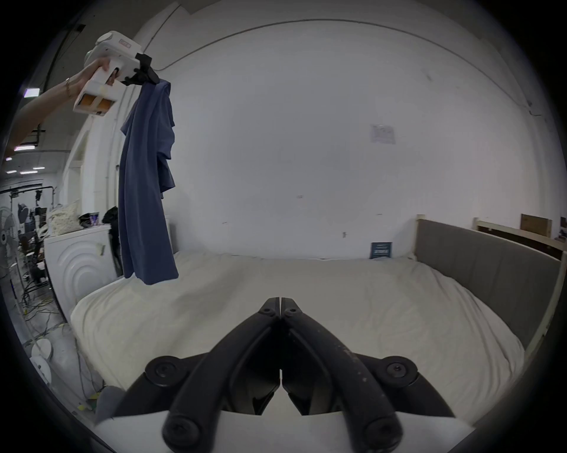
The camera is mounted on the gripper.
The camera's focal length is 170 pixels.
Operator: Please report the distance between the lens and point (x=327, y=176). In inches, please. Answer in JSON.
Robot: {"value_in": 46.2}
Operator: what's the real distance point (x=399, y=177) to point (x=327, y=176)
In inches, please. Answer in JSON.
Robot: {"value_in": 22.9}
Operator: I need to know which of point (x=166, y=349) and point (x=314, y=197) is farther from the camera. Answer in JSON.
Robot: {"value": "point (x=314, y=197)"}
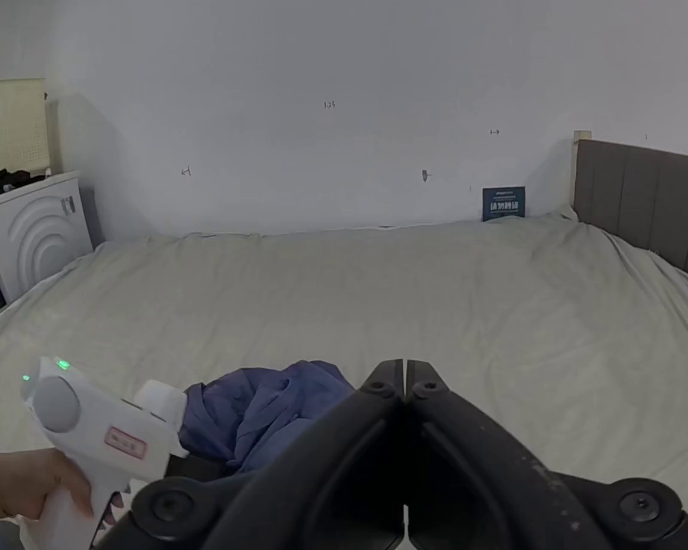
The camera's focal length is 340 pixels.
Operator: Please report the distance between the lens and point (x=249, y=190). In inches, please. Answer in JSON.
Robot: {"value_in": 51.0}
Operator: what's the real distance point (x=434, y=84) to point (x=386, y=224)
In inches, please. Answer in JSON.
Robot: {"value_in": 21.9}
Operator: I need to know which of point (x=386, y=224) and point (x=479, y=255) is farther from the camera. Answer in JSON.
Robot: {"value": "point (x=386, y=224)"}
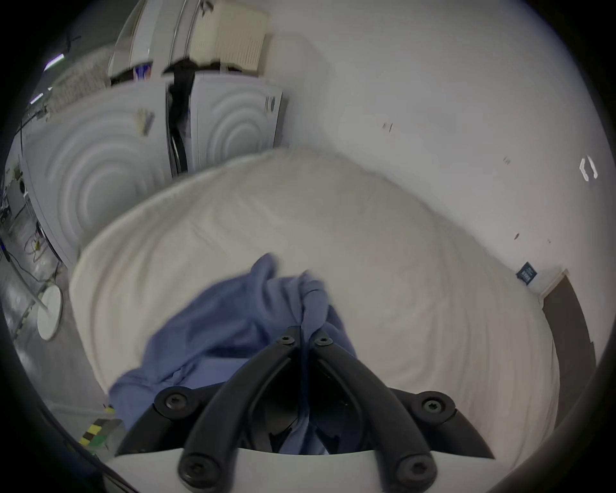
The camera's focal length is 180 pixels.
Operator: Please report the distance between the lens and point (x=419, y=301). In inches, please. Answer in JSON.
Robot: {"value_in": 13.2}
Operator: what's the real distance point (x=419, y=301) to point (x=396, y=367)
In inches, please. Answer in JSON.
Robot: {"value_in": 6.4}
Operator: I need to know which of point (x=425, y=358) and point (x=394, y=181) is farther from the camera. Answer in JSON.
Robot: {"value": "point (x=394, y=181)"}
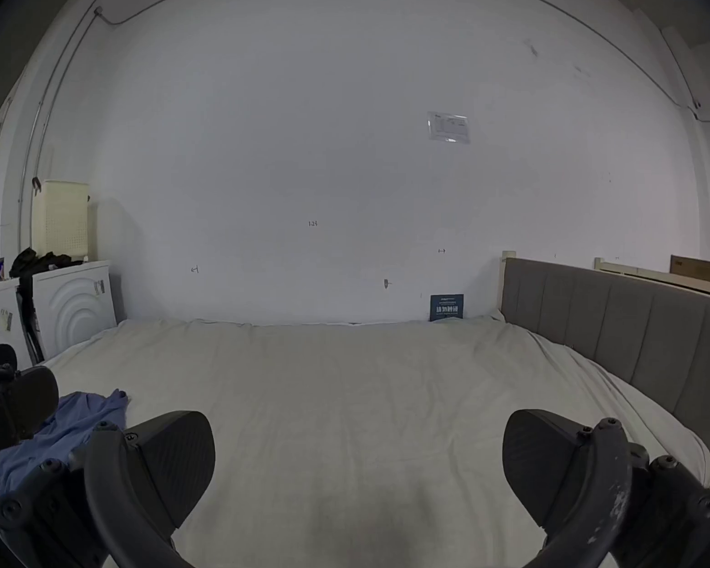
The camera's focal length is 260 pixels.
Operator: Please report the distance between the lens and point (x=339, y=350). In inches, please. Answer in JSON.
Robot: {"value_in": 33.9}
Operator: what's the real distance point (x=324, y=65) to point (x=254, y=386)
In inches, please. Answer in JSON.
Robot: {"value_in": 57.3}
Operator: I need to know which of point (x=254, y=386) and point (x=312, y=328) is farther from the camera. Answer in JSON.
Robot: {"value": "point (x=312, y=328)"}
